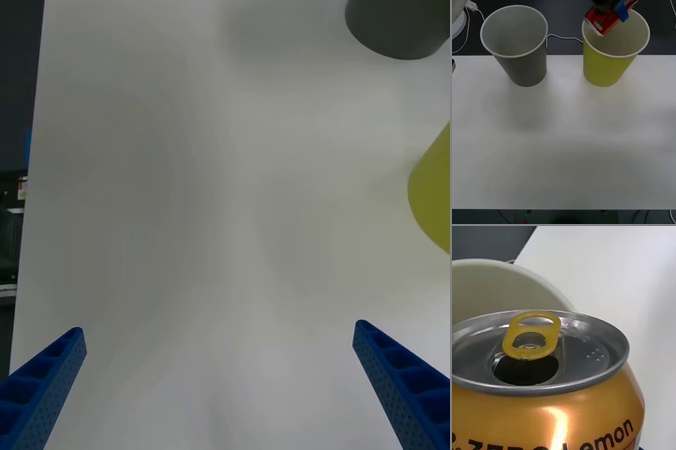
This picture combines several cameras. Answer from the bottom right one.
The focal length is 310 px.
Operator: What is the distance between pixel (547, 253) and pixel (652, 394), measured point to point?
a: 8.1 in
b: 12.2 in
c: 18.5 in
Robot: b
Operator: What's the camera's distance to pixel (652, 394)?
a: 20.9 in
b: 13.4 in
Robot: a
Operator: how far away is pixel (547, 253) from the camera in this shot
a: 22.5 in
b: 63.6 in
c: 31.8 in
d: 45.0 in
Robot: a
